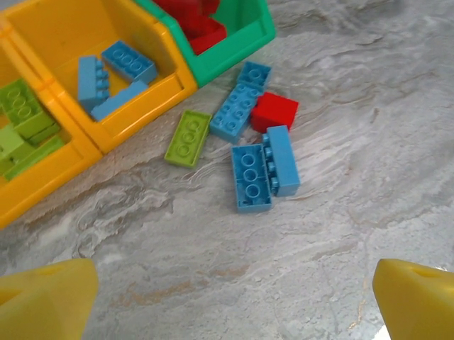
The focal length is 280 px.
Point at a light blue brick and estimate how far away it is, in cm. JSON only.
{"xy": [131, 64], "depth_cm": 31.8}
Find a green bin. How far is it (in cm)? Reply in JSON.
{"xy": [246, 19], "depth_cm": 34.1}
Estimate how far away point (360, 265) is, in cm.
25.0
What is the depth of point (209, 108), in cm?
32.5
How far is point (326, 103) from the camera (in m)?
0.325
